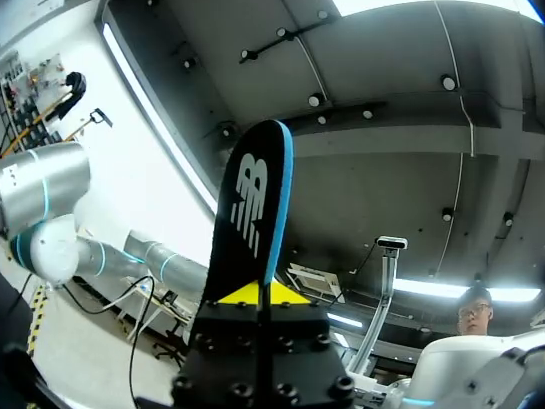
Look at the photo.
measured depth of the surface at (234, 56): 2.13 meters.
depth at the surface at (282, 295): 0.09 meters.
sensor-to-surface at (118, 355) distance: 1.36 meters.
